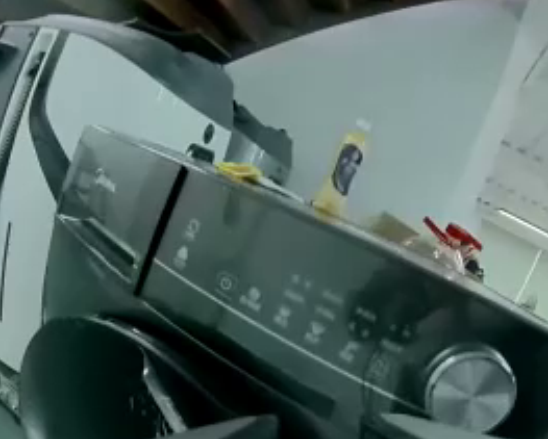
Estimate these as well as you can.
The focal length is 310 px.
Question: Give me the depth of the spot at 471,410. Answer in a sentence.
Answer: From the viewpoint of this photo, the spot at 471,410 is 15.3cm away.

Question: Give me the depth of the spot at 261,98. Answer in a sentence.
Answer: From the viewpoint of this photo, the spot at 261,98 is 172.5cm away.

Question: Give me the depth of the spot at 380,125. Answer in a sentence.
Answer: From the viewpoint of this photo, the spot at 380,125 is 145.4cm away.

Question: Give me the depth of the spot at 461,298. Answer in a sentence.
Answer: From the viewpoint of this photo, the spot at 461,298 is 18.2cm away.

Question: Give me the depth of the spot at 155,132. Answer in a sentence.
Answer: From the viewpoint of this photo, the spot at 155,132 is 64.2cm away.

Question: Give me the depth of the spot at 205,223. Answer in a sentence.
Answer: From the viewpoint of this photo, the spot at 205,223 is 26.3cm away.

